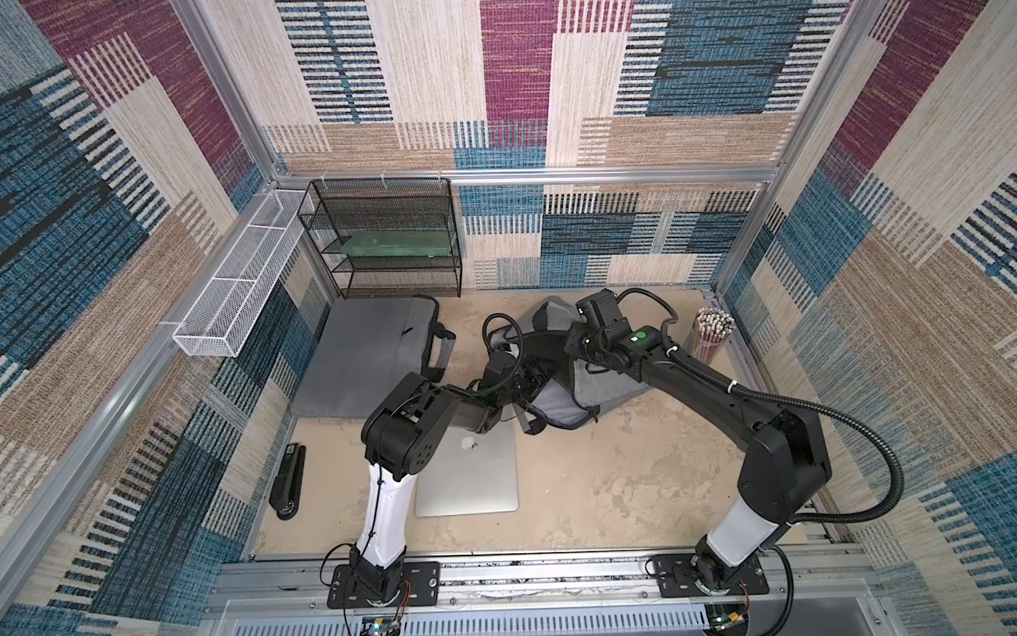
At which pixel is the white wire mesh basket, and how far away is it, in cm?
(219, 323), 71.6 cm
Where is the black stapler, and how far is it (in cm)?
(284, 496), 80.3 cm
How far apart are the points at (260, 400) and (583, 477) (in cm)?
73.5
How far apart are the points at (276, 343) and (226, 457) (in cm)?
27.9
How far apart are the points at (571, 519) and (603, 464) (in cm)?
14.2
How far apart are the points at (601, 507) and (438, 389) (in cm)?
46.6
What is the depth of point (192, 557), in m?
0.71
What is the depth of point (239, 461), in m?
0.83
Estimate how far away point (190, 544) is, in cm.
70.9
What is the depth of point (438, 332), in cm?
111.9
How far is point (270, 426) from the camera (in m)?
0.94
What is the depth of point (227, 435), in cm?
80.2
